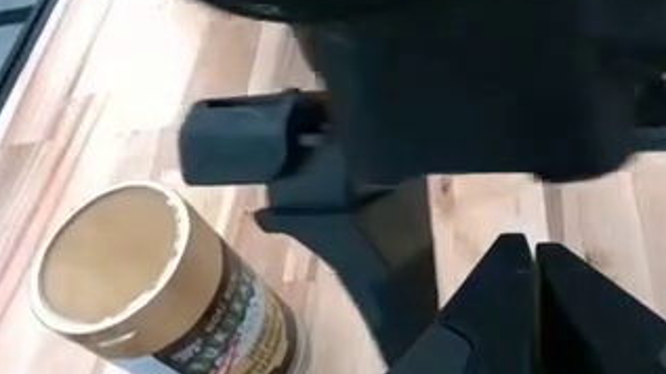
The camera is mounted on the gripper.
Along the camera's viewing axis, the spot at <543, 211> is 323 mm out.
The camera sees the spot at <595, 95> at a depth of 89 mm.
From where the picture was taken, the spot at <257, 330> is about 283 mm away.
The spot at <568, 217> appears at a camera distance of 316 mm.
